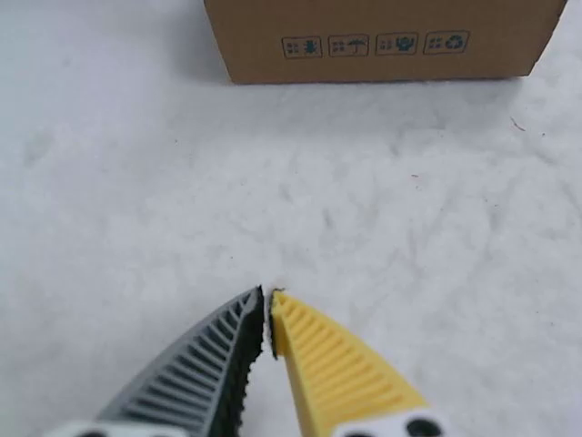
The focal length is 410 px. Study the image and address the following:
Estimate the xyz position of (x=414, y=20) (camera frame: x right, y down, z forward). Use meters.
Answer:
(0.061, -0.100, 0.206)

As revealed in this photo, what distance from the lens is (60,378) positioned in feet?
0.560

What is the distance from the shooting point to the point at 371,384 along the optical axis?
9.0cm

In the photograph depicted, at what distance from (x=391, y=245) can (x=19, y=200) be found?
7.67 inches

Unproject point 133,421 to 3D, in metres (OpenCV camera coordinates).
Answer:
(-0.030, 0.038, 0.078)

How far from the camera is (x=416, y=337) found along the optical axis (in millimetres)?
163

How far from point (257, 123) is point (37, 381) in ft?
0.536

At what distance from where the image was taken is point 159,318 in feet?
0.599

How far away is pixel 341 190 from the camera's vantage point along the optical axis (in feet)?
0.667

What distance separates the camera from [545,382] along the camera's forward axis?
0.503 feet

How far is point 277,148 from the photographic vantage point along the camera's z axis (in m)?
0.223

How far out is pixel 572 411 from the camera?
5.81 inches

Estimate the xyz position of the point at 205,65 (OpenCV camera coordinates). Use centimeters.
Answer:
(-5.6, -9.9, 26.4)

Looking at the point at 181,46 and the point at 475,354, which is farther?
the point at 181,46

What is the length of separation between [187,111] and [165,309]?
0.124 metres

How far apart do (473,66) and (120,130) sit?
0.204 m

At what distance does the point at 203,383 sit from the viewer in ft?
0.295

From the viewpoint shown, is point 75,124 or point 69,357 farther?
point 75,124

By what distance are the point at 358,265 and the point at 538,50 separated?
0.143 meters

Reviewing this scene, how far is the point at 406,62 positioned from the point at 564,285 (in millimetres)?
136

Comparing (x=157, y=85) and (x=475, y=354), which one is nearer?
(x=475, y=354)
